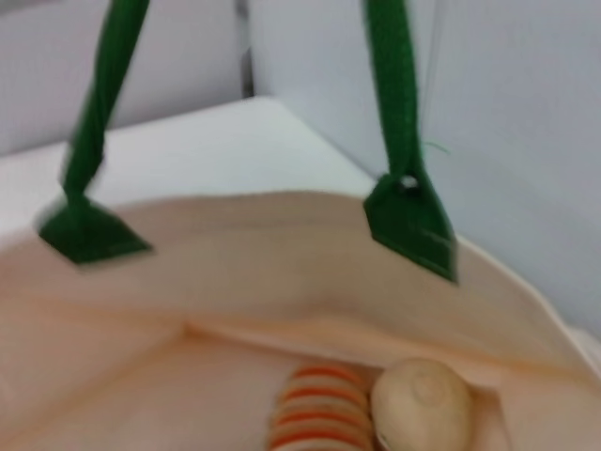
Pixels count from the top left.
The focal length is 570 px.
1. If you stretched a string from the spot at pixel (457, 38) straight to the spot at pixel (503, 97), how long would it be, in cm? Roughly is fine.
6 cm
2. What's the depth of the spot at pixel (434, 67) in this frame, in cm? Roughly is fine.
50 cm
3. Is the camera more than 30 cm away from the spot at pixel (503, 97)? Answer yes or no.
yes
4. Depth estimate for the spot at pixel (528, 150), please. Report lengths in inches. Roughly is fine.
17 in
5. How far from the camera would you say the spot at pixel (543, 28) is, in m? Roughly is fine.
0.39 m
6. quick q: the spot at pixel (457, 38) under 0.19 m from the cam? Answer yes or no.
no
